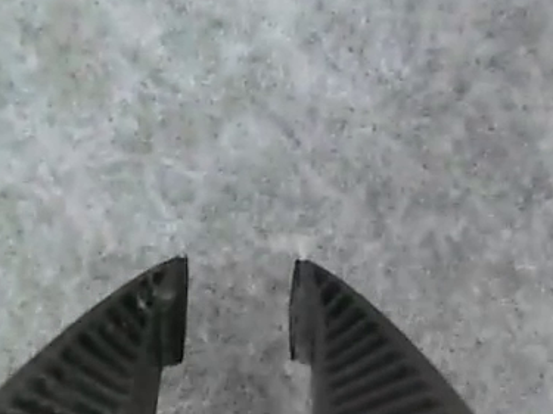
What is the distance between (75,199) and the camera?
134 mm

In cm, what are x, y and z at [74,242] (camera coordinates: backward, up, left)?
(-13.4, -0.7, 4.1)

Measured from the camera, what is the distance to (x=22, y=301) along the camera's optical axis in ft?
0.43

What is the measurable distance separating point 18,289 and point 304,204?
0.06m

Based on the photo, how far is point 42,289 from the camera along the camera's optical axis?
132 mm

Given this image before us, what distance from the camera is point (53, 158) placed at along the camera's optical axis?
0.436 ft

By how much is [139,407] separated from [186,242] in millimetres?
44

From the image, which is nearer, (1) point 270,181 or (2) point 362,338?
(2) point 362,338

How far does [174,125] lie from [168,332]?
0.145 feet

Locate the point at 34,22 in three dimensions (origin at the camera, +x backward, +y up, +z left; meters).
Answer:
(-0.132, 0.037, 0.049)

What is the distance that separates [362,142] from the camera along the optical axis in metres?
0.15

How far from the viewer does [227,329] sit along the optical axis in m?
0.14

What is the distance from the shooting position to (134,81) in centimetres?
13.7

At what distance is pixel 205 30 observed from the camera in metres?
0.14

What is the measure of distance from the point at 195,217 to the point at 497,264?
7.0cm

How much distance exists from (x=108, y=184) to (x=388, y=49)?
6.9 cm

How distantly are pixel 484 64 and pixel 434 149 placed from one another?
0.02m

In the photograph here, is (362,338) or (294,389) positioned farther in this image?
(294,389)

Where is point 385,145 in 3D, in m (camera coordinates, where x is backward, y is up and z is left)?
(-0.148, 0.014, -0.024)

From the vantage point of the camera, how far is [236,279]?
0.460 feet

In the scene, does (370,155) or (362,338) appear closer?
(362,338)
